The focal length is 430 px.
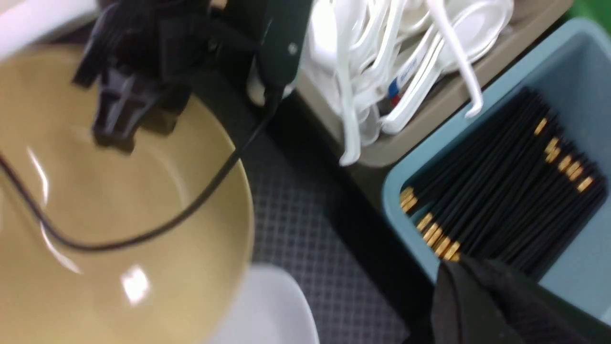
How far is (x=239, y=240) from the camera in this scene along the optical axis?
1.146 feet

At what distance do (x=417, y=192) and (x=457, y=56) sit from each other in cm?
13.1

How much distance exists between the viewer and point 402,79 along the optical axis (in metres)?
0.386

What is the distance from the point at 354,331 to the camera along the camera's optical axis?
1.345 feet

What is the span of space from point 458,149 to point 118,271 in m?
0.337

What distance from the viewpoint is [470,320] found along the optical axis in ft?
0.272

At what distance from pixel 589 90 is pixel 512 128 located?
0.086 metres

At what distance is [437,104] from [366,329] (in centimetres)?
21.9

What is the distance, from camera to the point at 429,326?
0.422 m

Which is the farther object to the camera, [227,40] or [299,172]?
[299,172]

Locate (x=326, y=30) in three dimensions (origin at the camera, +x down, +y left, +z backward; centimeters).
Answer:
(-11.7, -1.0, -33.8)

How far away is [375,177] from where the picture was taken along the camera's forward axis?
1.367ft

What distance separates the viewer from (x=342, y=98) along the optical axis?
349 mm

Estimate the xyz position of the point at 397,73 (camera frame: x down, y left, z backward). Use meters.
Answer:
(-0.095, -0.074, -0.385)

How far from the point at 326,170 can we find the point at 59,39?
252 mm

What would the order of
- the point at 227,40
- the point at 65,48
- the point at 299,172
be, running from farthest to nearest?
1. the point at 299,172
2. the point at 65,48
3. the point at 227,40

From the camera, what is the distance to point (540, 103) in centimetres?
48.5

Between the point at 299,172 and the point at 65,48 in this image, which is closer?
the point at 65,48

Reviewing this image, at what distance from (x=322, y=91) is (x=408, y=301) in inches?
8.92

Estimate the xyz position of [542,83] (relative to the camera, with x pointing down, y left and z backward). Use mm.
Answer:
(-110, -259, -494)

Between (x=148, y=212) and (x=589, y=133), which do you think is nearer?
(x=148, y=212)

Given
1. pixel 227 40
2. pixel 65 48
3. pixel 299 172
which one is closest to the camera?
pixel 227 40

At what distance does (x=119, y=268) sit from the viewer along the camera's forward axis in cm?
34.0
